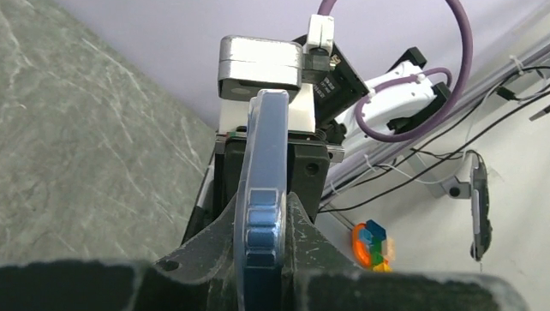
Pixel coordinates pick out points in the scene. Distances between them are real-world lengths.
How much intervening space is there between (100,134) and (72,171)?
90mm

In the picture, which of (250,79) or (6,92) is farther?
(6,92)

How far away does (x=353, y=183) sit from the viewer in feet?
2.831

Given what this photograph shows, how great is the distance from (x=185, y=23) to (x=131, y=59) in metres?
0.142

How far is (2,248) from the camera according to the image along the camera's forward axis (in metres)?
0.384

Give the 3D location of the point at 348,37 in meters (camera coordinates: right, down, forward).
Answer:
(0.145, -0.234, 0.725)

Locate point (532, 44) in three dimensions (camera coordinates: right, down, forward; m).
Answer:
(0.550, -0.238, 0.764)

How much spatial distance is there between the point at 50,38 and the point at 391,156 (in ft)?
2.282

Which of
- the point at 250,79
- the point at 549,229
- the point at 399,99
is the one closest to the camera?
the point at 250,79

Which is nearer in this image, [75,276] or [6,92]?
[75,276]

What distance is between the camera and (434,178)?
2.854 feet

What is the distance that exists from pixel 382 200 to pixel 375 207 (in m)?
0.036

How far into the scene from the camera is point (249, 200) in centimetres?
8.4

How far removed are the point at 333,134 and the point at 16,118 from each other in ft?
1.343

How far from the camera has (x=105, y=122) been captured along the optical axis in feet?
1.940

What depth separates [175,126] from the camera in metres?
0.719

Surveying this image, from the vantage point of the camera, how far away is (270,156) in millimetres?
94

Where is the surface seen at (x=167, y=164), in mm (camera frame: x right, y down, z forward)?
(-183, 16, 637)

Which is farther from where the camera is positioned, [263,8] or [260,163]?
[263,8]

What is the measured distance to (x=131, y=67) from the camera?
0.726 metres

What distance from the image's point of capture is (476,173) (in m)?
0.665

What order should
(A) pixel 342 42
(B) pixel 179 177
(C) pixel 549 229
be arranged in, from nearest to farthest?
(B) pixel 179 177, (A) pixel 342 42, (C) pixel 549 229

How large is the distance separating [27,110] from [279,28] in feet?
1.460
